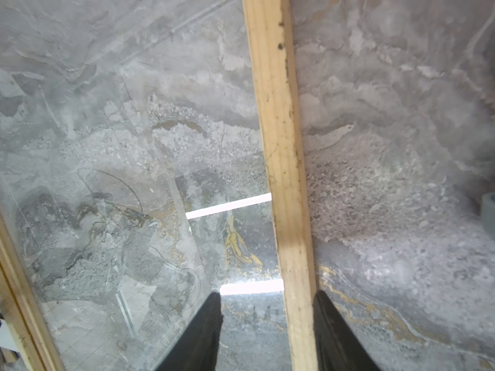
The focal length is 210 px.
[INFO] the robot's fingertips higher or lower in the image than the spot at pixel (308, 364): higher
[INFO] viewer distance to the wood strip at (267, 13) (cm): 9
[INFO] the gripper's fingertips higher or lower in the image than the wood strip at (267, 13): lower
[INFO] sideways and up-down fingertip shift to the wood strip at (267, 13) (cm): right 0; up 11
